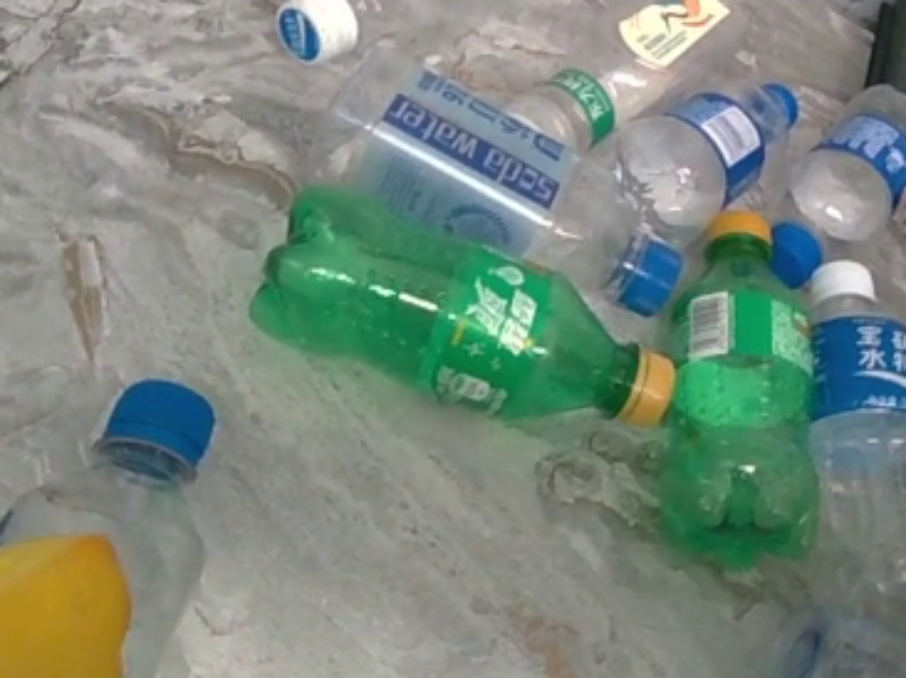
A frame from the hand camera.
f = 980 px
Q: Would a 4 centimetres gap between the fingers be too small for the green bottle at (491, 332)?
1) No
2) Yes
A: 2
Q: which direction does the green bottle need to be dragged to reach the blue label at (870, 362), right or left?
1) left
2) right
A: 2
